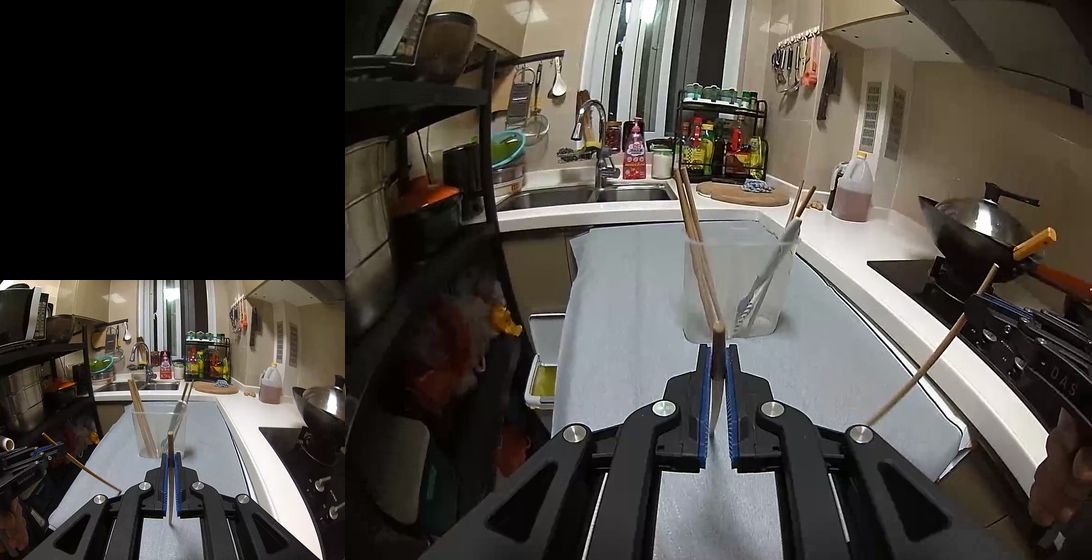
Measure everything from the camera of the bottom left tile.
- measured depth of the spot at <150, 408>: 41.4 centimeters
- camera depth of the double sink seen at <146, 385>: 121.5 centimeters
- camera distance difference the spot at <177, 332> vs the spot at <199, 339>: 18.5 centimeters
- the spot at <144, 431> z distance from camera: 40.9 centimeters
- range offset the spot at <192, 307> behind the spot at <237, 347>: 17.3 centimeters
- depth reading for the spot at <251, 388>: 87.9 centimeters
